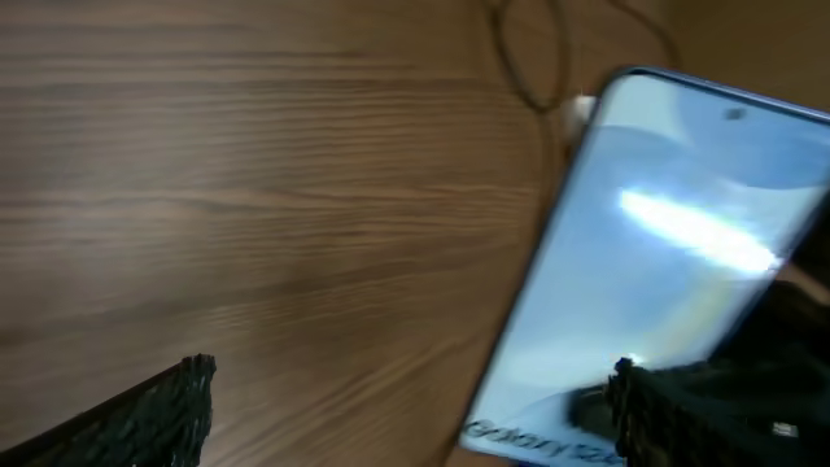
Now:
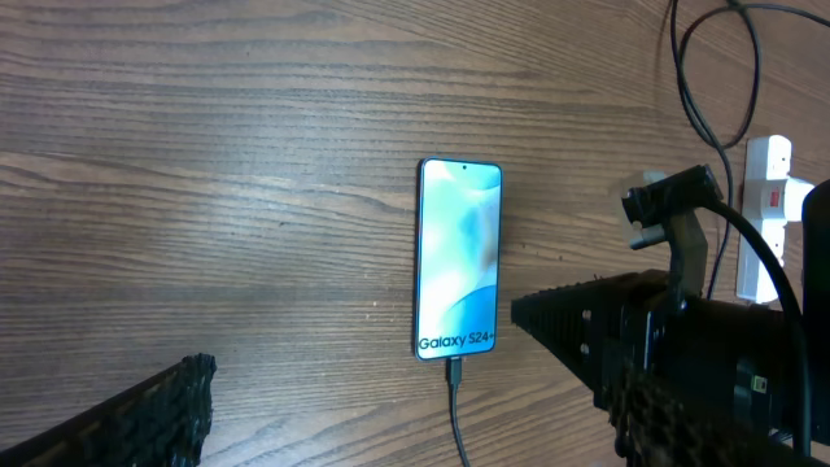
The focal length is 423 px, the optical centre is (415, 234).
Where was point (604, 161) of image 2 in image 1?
[442, 133]
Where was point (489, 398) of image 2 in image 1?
[366, 377]
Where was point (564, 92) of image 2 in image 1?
[393, 70]
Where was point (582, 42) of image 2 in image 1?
[403, 19]
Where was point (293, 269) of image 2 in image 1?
[115, 290]
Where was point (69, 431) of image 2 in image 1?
on the gripper
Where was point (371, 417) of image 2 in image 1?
[242, 426]
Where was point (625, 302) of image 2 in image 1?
moved
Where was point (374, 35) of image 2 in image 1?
[170, 20]
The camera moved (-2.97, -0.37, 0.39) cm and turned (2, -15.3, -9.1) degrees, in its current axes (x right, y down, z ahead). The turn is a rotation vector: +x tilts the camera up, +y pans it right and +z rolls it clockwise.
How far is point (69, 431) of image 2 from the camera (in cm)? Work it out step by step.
In image 1: it moves with the camera, so can't triangulate
Estimated depth ≈ 6.2 cm
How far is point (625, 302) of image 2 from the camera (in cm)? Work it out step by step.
In image 1: it moved, so can't triangulate
Estimated depth ≈ 22.3 cm
